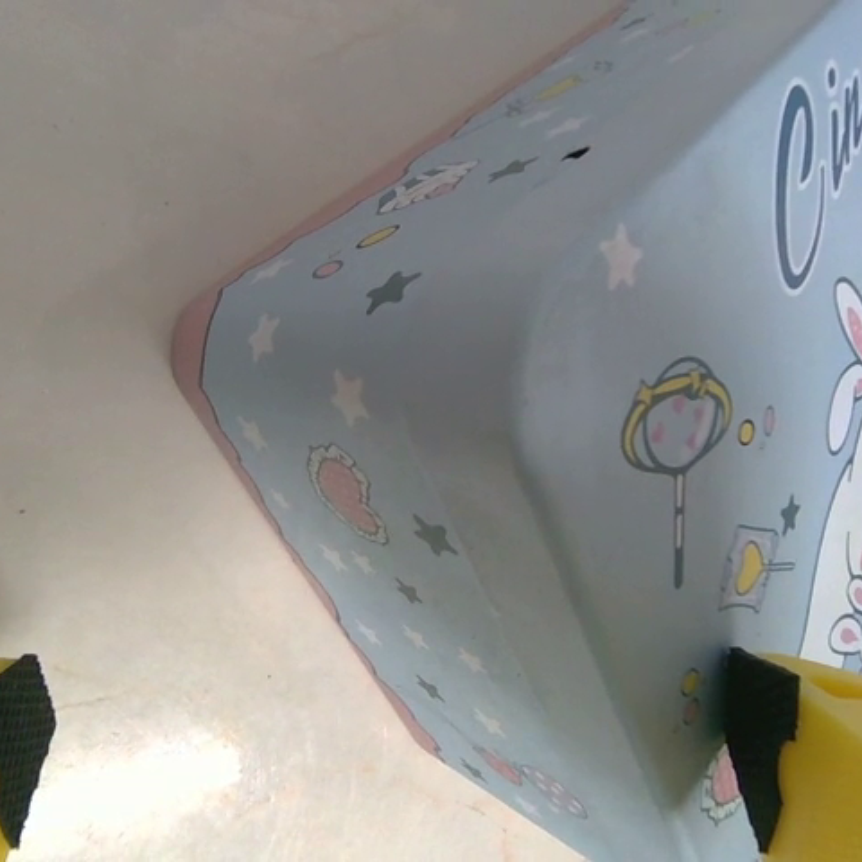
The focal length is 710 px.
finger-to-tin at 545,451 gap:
0.048 metres
